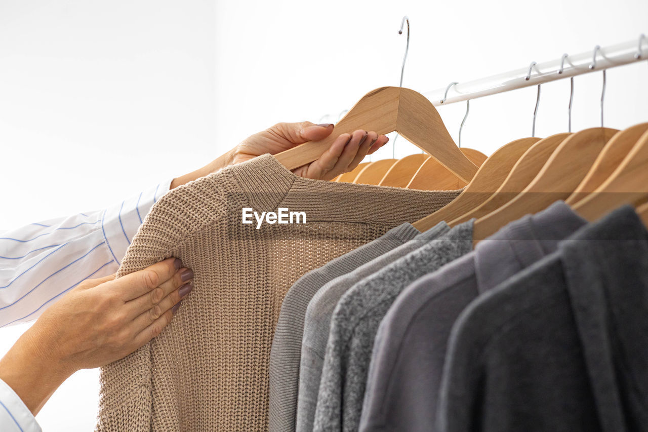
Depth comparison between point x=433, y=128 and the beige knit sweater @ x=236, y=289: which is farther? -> Of point x=433, y=128 and the beige knit sweater @ x=236, y=289, the more remote from the camera is point x=433, y=128.
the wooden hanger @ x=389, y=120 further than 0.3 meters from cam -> yes
